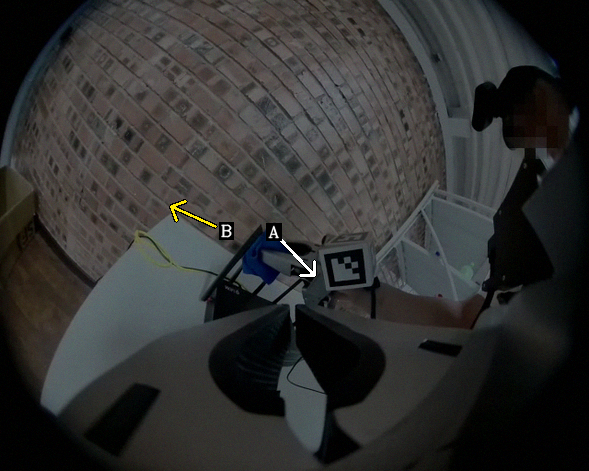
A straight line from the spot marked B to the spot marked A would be 492mm long.
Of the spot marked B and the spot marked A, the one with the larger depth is the spot marked B.
